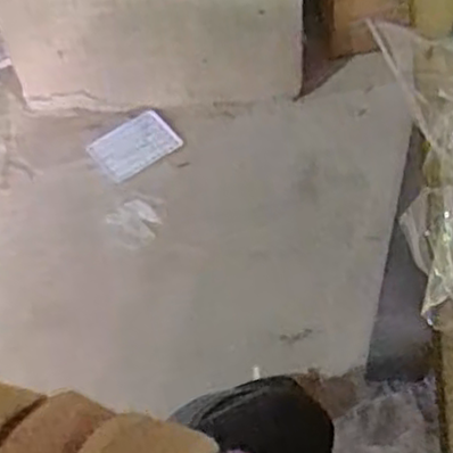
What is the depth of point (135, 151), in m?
1.291
